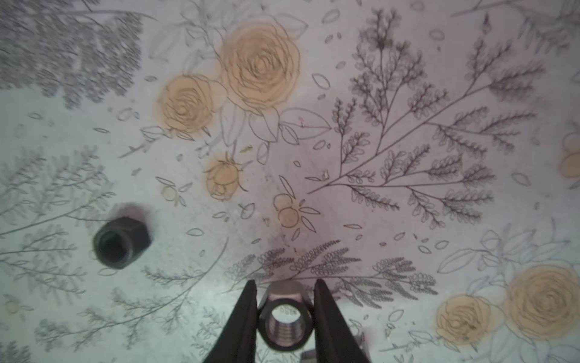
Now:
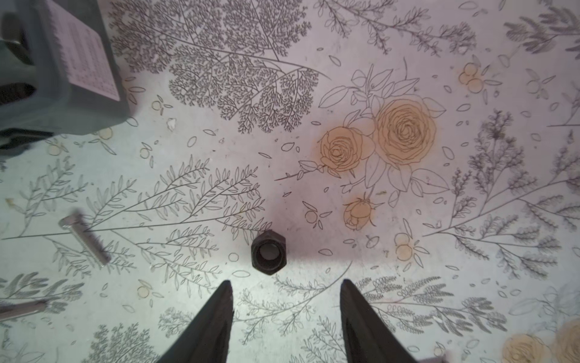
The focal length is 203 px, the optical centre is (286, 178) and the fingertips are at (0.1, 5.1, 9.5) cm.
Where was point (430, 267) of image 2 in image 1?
[325, 230]
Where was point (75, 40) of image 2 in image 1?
out of view
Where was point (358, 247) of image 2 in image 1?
[231, 220]
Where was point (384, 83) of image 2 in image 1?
[222, 9]
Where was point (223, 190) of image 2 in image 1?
[65, 180]
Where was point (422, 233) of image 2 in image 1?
[306, 189]
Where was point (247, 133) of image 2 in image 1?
[76, 108]
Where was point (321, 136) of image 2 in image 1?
[160, 93]
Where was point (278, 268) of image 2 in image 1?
[130, 262]
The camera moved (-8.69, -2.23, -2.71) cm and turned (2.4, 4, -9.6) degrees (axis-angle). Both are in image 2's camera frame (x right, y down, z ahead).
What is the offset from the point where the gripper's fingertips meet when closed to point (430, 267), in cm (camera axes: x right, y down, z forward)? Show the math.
Same point in image 1: (325, 230)
Lens distortion: small
Corrected for the turn = (325, 230) rotated by (-2.4, -4, 9.6) degrees = (301, 243)
Parallax in x = 301 - 430 = -129 px
Pixels from centre = 301 - 286 = 15 px
Depth = (focal length × move right - pixels from centre × move ahead) / parallax = (203 × (-8.69) - 15 × (-2.71)) / (-129) = (-1764.07 - (-40.65)) / (-129) = -1723.42 / (-129) = 13.4 cm
Right of the camera ≈ 9.5 cm
Down from the camera ≈ 5.5 cm
From the fingertips = (right, down, depth) - fingertips = (9.5, 5.5, 13.4) - (0.1, 5.1, 9.5) = (9.4, 0.4, 3.9) cm
Between the fingers? no
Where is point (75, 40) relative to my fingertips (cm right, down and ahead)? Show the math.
Same point in image 1: out of view, so can't triangulate
Depth ≈ 9.3 cm
Right of the camera ≈ -9.7 cm
Down from the camera ≈ -5.9 cm
From the fingertips = (right, down, depth) - fingertips = (-9.7, -5.9, 9.3) - (0.1, 5.1, 9.5) = (-9.8, -11.0, -0.2) cm
Between the fingers? no
